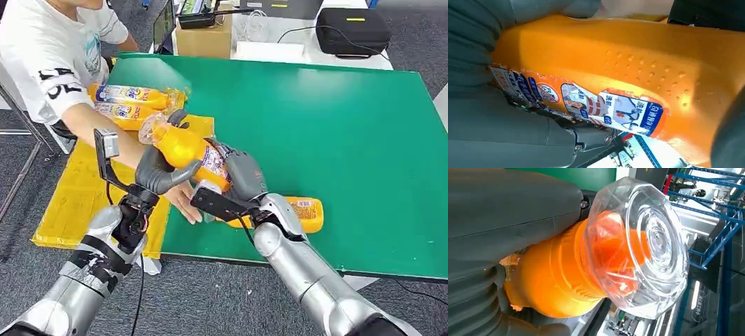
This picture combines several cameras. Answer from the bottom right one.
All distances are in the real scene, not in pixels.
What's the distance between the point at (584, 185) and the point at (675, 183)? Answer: 421 cm
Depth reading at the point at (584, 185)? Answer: 55 cm
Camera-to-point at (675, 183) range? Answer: 387 cm
